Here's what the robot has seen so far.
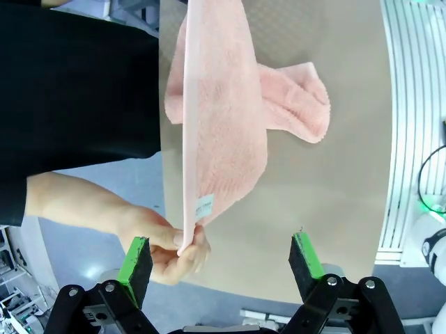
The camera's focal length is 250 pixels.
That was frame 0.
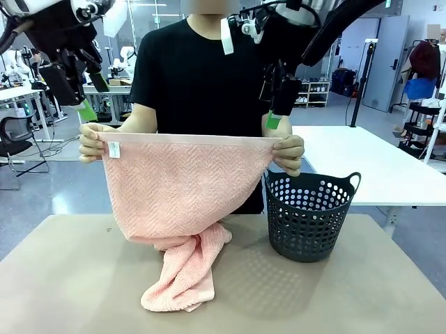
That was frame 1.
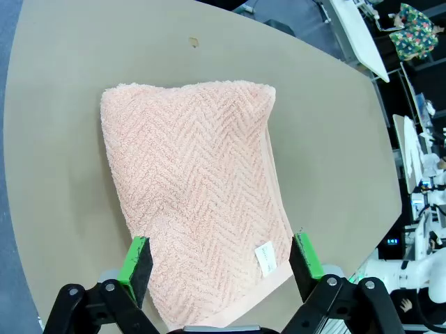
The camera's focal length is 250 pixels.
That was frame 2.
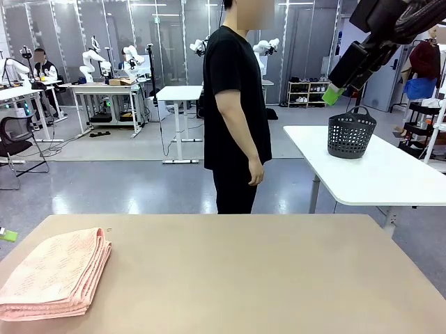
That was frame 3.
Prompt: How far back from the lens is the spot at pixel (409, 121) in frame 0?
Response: Somewhere near 56.9 cm.

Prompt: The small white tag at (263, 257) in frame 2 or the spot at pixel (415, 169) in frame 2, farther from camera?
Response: That's the spot at pixel (415, 169) in frame 2.

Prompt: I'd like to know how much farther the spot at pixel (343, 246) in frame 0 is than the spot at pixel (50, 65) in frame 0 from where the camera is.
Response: Around 18.5 cm deeper.

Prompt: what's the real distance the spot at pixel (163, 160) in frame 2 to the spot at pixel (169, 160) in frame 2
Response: 0.6 cm or so.

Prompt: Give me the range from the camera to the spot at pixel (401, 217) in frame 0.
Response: The camera is 62.0 cm from the spot at pixel (401, 217) in frame 0.

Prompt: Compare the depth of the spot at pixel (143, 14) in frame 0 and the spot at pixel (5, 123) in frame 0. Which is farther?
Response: My answer is the spot at pixel (143, 14) in frame 0.

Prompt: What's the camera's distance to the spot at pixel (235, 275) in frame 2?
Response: The spot at pixel (235, 275) in frame 2 sits about 25.4 cm away.

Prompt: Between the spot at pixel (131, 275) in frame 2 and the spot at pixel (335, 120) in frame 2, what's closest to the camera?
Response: Closer: the spot at pixel (131, 275) in frame 2

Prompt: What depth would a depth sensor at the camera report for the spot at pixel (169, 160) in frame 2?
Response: 24.0 cm from the camera.

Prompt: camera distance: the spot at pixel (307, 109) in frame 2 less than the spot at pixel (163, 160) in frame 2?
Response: No.

